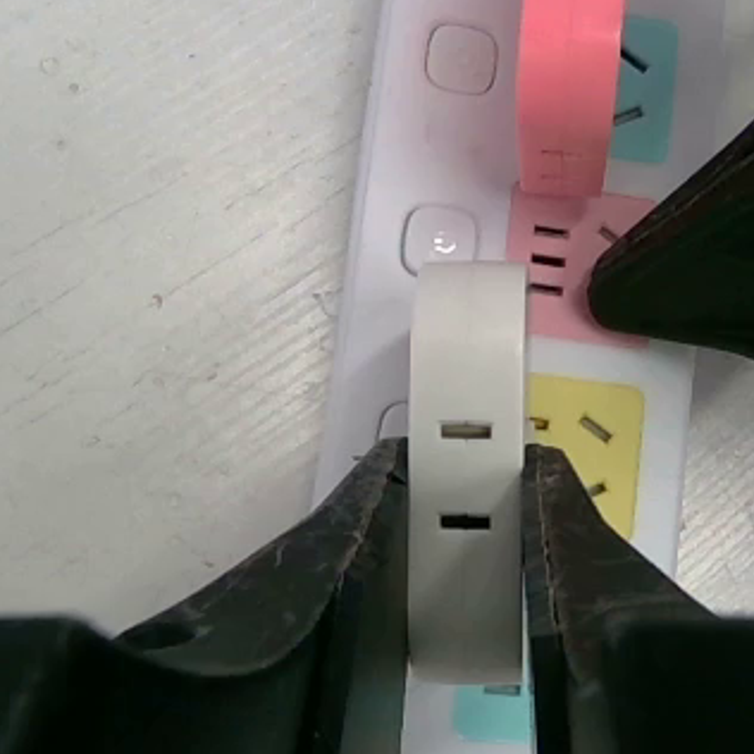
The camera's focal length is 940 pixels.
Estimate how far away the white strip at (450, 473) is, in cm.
12.9
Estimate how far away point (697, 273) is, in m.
0.18
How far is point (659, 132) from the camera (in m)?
0.21
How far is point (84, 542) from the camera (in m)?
0.21
